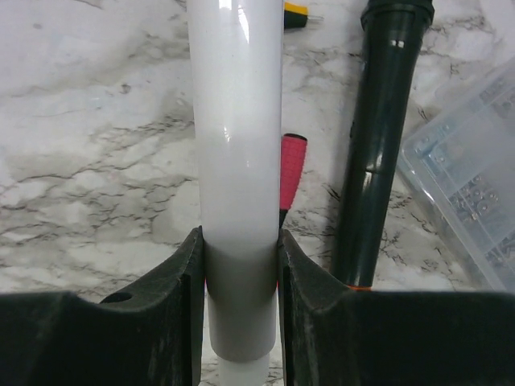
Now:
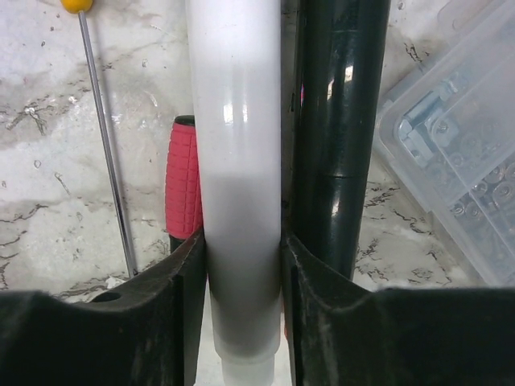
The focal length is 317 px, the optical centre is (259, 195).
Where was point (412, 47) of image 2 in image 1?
[422, 111]
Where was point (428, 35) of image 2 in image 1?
[431, 105]
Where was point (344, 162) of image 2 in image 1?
[384, 165]
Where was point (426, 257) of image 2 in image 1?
[433, 251]
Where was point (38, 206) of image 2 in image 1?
[184, 180]
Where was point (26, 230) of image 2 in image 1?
[173, 195]
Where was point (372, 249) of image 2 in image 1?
[395, 239]
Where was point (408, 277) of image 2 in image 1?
[421, 265]
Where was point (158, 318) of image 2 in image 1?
on the gripper
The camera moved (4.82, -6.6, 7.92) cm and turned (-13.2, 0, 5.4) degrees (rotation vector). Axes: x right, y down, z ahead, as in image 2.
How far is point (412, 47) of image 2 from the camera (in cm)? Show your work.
In image 1: (422, 111)
Lens distortion: small
Without the rotation = (422, 111) rotated by (13.2, 0, -5.4) degrees = (425, 9)
Disparity in y = 9 − 47 = -38 px
Pixels from centre = 9 − 195 = -186 px
Depth = (focal length × move down − pixels from centre × move ahead) / disparity = (317 × (-6.6) − (-186) × 7.92) / (-38) = (-2092.2 − (-1473.12)) / (-38) = -619.08 / (-38) = 16.3 cm
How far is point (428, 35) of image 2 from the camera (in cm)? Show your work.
In image 1: (431, 105)
Lens distortion: small
Without the rotation = (431, 105) rotated by (13.2, 0, -5.4) degrees = (436, 1)
Disparity in y = 1 − 35 = -34 px
Pixels from centre = 1 − 195 = -194 px
Depth = (focal length × move down − pixels from centre × move ahead) / disparity = (317 × (-6.6) − (-194) × 7.92) / (-34) = (-2092.2 − (-1536.48)) / (-34) = -555.72 / (-34) = 16.3 cm
